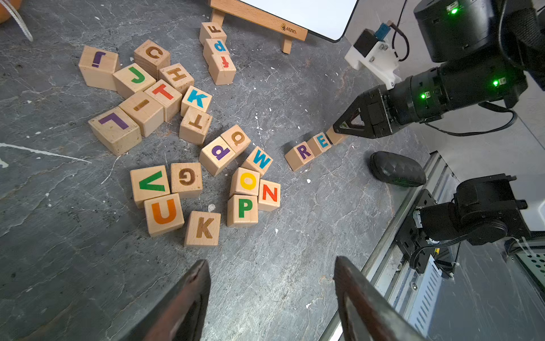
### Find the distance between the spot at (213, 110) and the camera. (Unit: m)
Close to 0.284 m.

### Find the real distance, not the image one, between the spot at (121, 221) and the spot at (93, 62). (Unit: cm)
Around 16.0 cm, point to point.

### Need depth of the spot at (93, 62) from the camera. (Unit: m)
About 0.202 m from the camera.

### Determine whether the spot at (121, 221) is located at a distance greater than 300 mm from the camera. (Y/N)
N

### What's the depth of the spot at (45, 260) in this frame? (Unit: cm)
Roughly 15.6 cm from the viewpoint.

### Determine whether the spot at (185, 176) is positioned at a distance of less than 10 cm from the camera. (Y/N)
N

